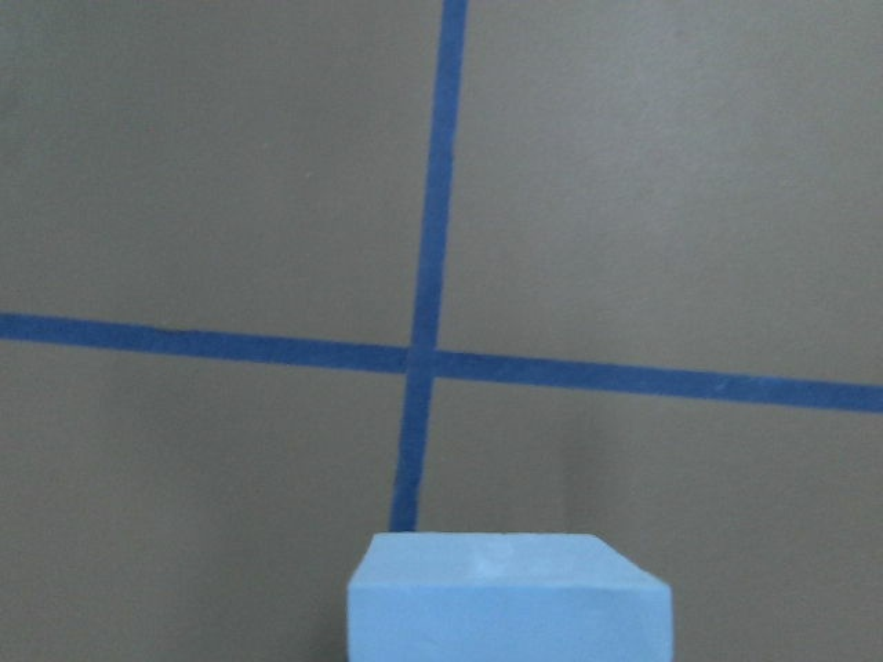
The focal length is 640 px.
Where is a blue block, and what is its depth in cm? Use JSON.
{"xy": [433, 596], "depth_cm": 12.9}
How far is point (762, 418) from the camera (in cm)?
22.7
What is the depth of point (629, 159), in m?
0.245
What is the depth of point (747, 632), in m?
0.216
